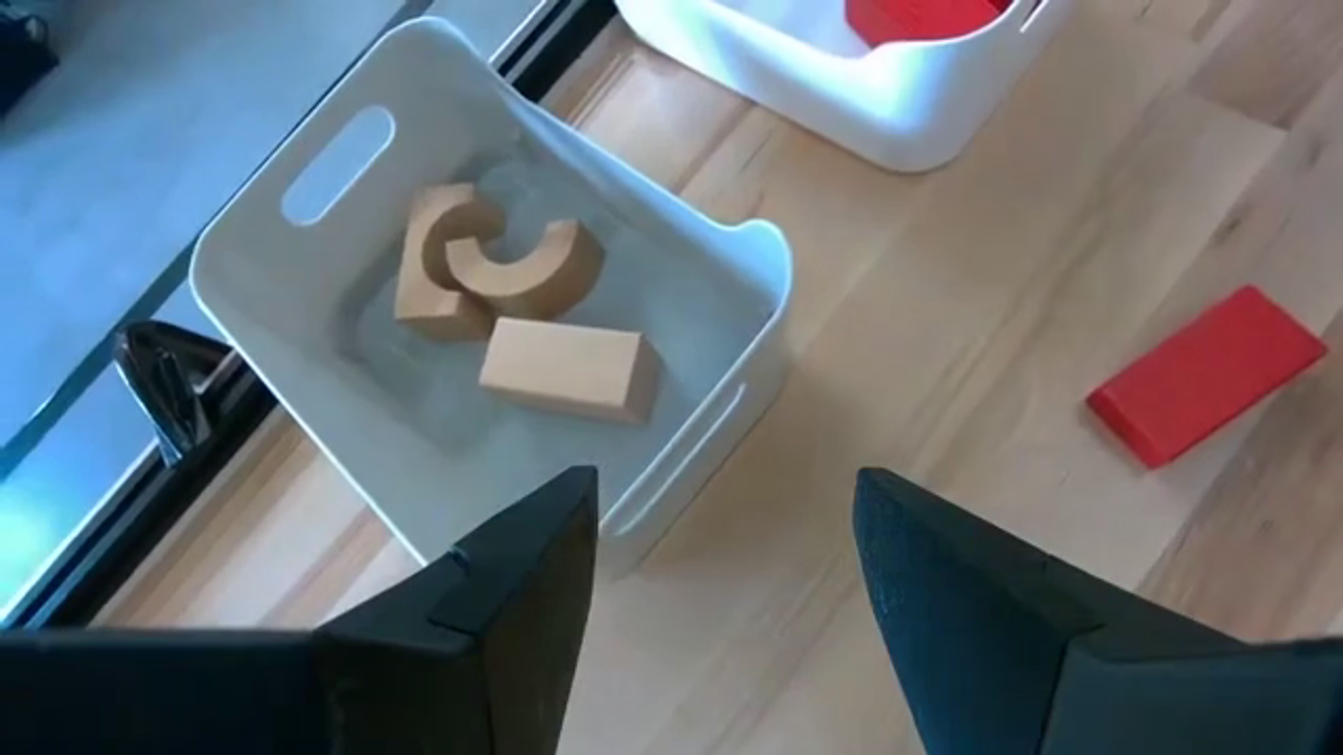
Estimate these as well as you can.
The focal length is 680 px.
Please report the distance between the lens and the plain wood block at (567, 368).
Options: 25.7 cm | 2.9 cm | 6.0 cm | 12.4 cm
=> 25.7 cm
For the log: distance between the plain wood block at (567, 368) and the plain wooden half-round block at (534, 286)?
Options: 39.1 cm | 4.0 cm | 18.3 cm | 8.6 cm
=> 4.0 cm
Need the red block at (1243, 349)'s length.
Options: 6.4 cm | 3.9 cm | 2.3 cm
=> 6.4 cm
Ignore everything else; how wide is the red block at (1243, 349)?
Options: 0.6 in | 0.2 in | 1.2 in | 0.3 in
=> 1.2 in
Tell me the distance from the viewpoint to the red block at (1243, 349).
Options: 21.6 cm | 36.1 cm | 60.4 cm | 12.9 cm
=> 21.6 cm
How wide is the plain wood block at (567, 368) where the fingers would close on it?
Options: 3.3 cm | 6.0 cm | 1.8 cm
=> 3.3 cm
